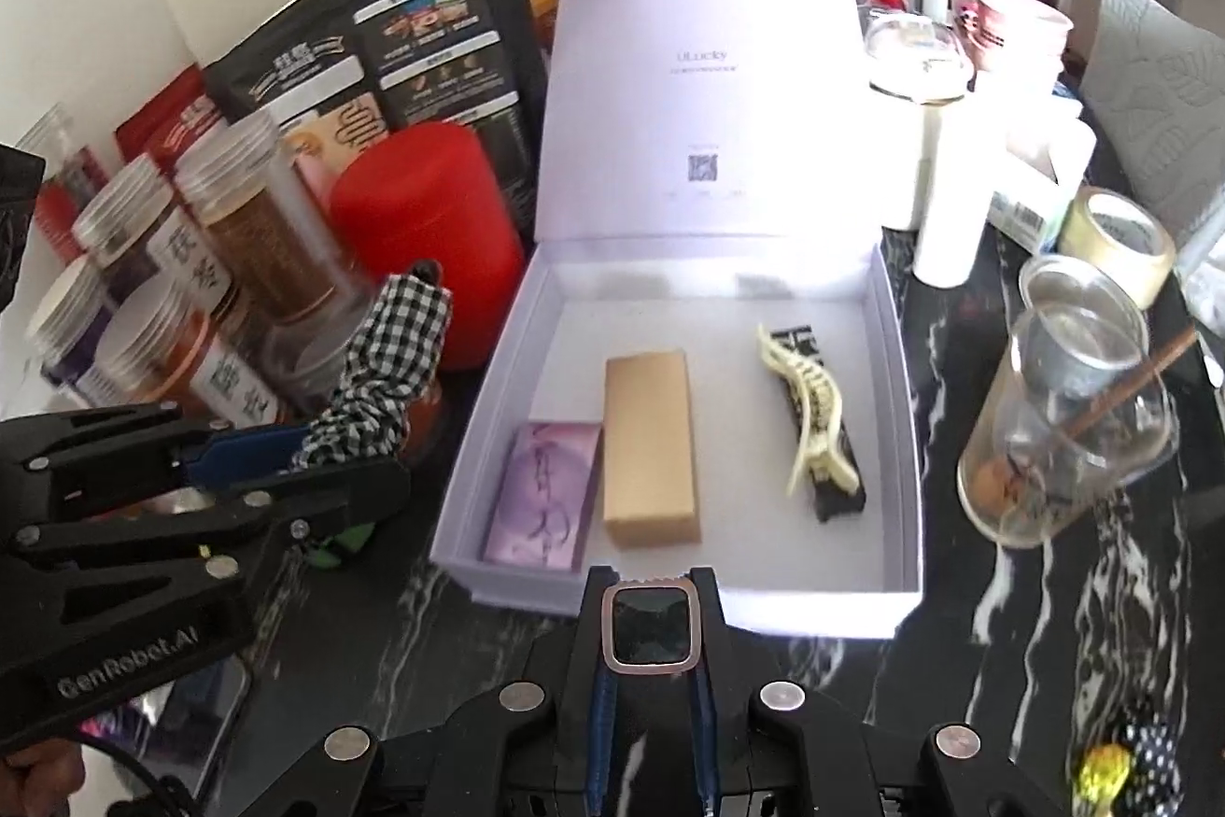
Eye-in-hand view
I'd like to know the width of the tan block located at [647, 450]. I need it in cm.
4.6 cm
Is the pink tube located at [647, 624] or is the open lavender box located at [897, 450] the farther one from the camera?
the open lavender box
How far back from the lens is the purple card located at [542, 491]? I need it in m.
0.308 m
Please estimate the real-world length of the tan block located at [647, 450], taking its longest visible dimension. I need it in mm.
106 mm
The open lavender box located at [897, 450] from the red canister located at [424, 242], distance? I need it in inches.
10.9 in
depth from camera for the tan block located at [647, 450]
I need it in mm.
286 mm
